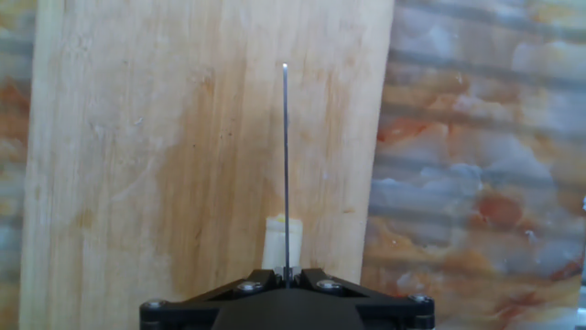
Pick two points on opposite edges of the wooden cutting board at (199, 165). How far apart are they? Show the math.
Physical span ≈ 23.3 cm
Edges: (27, 165), (371, 165)
Span in the image = 371 - 27 = 344 px
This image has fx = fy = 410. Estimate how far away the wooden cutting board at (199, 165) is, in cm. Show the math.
Depth = focal length · physical span / span in the image = 410 · 23.3 / 344 = 27.8 cm
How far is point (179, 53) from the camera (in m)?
0.278
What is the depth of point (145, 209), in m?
0.286
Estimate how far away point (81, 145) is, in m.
0.277
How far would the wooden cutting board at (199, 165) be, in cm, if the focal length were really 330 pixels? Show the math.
Depth = focal length · physical span / span in the image = 330 · 23.3 / 344 = 22.4 cm
